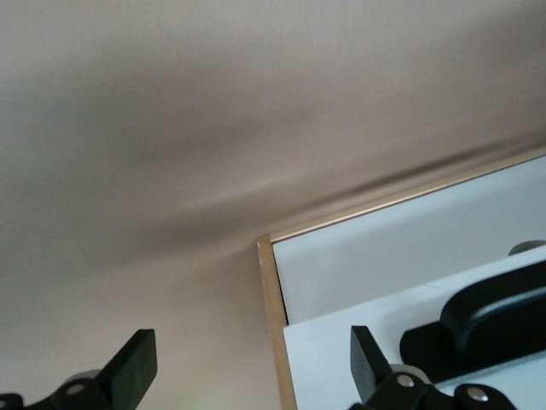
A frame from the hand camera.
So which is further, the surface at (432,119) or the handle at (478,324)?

The surface at (432,119)

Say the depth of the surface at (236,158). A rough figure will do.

Around 25 centimetres

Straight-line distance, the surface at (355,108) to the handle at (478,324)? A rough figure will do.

Around 16 centimetres

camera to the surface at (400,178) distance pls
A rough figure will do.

Around 28 centimetres

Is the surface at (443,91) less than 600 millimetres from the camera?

Yes

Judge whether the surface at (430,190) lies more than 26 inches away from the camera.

No

